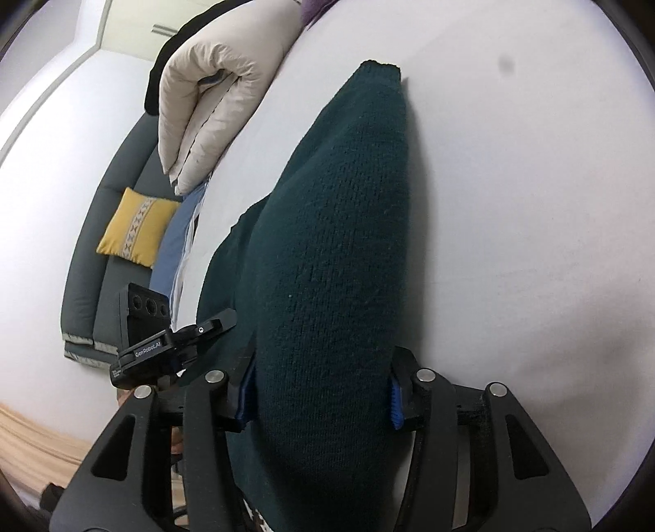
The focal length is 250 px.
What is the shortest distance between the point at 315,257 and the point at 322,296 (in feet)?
0.048

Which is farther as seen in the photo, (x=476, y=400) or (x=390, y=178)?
(x=390, y=178)

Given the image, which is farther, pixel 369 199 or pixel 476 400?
pixel 369 199

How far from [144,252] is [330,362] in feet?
5.521

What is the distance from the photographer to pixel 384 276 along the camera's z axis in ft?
0.307

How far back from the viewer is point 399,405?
2.98 inches

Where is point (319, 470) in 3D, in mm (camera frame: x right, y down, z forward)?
(-1, 79, 76)

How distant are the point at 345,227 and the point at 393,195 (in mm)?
28

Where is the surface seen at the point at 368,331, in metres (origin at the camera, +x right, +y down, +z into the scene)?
(0.017, 0.022, 0.089)

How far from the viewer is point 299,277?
0.302ft

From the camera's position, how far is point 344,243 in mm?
94

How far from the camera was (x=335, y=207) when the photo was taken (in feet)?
0.319

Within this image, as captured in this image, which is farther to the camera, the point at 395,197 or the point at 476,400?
the point at 395,197

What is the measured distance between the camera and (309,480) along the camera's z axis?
7.6 centimetres

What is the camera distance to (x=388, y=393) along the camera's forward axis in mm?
86

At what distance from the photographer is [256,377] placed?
9.1 centimetres
